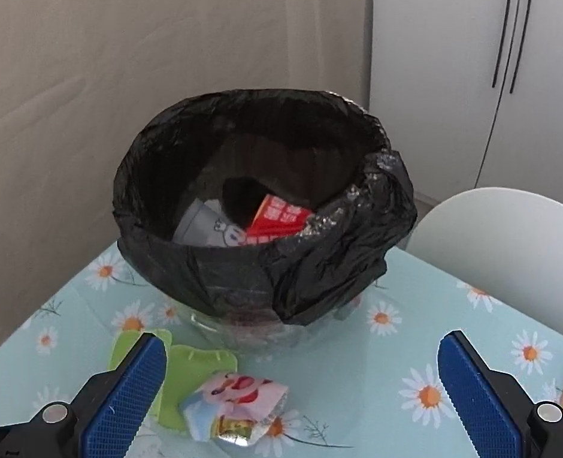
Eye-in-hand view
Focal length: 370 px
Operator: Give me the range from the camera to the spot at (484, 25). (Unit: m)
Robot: 0.89 metres
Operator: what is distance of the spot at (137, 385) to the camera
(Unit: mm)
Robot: 90 millimetres
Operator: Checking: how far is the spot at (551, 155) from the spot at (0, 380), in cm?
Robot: 149 centimetres
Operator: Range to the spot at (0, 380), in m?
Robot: 0.35 metres
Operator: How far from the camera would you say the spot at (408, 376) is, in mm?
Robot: 332 millimetres
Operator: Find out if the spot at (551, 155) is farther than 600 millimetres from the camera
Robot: yep
